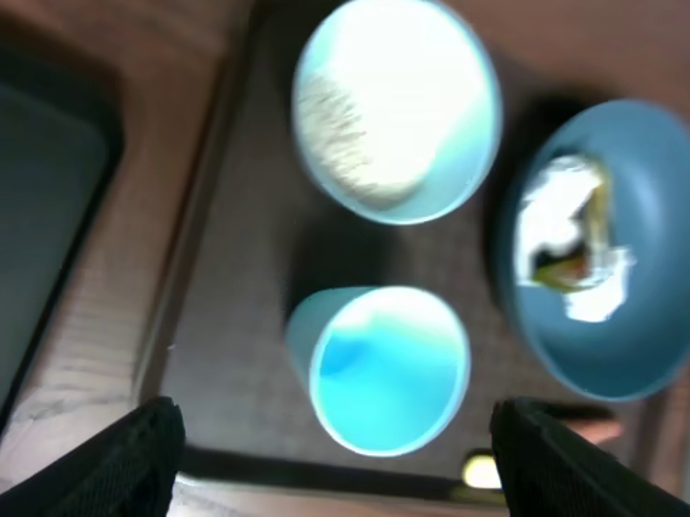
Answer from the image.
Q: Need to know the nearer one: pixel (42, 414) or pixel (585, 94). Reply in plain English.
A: When pixel (42, 414) and pixel (585, 94) are compared by distance to the camera, the closer is pixel (42, 414).
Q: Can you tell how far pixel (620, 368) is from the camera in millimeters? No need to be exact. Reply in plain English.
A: Pixel (620, 368) sits 345 millimeters from the camera.
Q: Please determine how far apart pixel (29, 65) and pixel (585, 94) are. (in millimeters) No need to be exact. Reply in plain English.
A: Pixel (585, 94) lies at a distance from pixel (29, 65) of about 369 millimeters.
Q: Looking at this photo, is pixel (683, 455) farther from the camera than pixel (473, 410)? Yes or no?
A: yes
